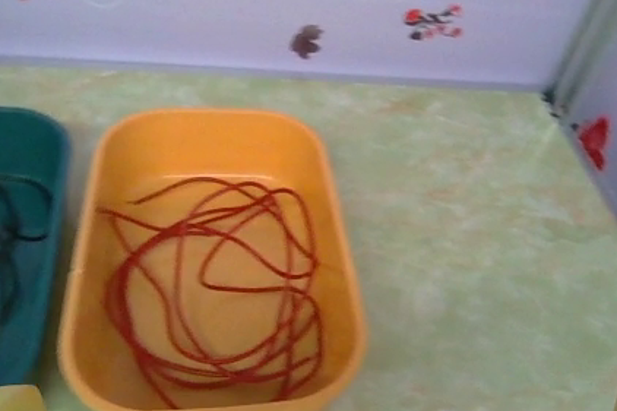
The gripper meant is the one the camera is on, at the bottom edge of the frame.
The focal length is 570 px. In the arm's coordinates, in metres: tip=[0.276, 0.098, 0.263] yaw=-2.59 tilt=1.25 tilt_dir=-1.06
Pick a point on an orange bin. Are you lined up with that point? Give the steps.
Orange bin: pixel (338, 258)
Where the gripper would land if it went straight down: below the image
Gap right in the image ≈ 0.031 m
Gap up in the image ≈ 0.192 m
Image right, in the arm's axes = (cos(yaw), sin(yaw)) = (cos(-2.59), sin(-2.59)) = (-0.852, -0.524)
Image up, in the arm's axes = (-sin(yaw), cos(yaw)) = (0.524, -0.852)
Move = gap right × image right + gap up × image up = 0.031 × (-0.852, -0.524) + 0.192 × (0.524, -0.852) = (0.074, -0.180) m
Target = tip + move = (0.276, 0.098) + (0.074, -0.180) = (0.350, -0.082) m
Length of the move = √(0.074² + (-0.180)²) = 0.195 m
Lined up (within 0.02 m)? 0.195 ≥ 0.02, so no
